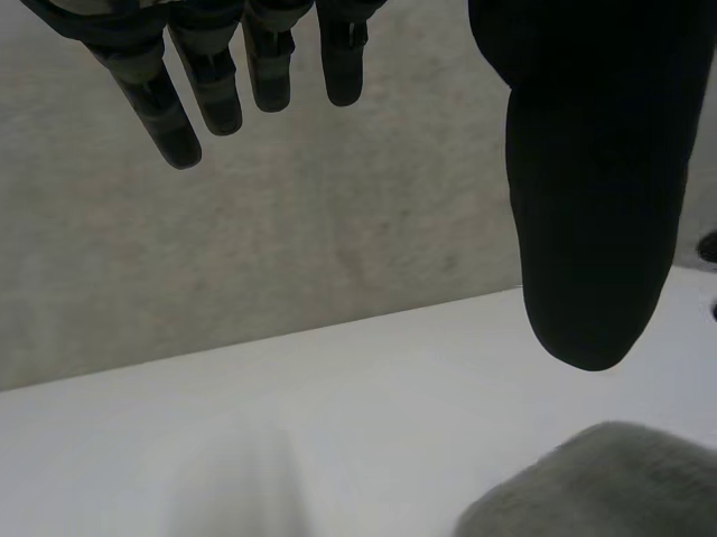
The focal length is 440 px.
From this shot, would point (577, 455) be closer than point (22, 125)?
Yes

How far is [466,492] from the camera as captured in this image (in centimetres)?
32.2

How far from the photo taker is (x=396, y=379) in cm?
51.4

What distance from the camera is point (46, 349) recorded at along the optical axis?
0.629 metres

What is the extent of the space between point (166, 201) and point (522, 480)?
568 mm

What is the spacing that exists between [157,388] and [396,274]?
0.404m

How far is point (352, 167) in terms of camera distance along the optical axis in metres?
0.702

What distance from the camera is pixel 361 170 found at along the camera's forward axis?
2.321 ft

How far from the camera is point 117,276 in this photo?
0.635 m

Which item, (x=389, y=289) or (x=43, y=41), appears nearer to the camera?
(x=43, y=41)

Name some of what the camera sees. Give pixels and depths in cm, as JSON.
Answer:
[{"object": "towel", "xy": [605, 487], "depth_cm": 31.0}]

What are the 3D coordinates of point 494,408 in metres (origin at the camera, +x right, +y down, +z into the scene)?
(0.132, 0.134, 0.429)

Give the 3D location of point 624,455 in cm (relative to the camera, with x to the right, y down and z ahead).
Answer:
(20.7, 14.4, 34.1)

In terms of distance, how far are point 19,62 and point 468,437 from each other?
2.250 ft

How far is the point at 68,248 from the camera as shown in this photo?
610 millimetres

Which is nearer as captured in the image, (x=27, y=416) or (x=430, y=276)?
(x=27, y=416)

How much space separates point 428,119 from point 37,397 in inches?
27.73

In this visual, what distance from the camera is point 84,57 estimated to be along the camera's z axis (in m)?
0.566
